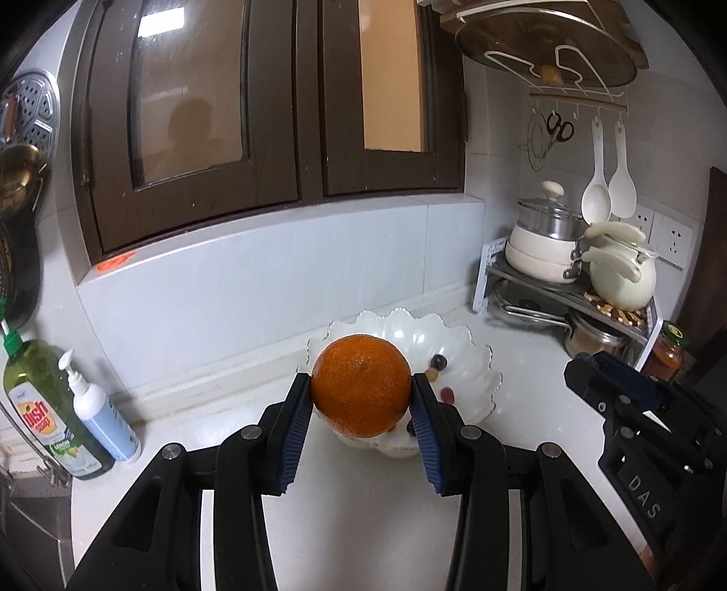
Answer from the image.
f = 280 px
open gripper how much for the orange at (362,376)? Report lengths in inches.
1.6 in
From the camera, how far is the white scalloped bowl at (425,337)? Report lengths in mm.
473 mm
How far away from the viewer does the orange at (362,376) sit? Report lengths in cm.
10.5 cm
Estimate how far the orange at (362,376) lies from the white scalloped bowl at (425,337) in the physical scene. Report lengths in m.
0.385 m
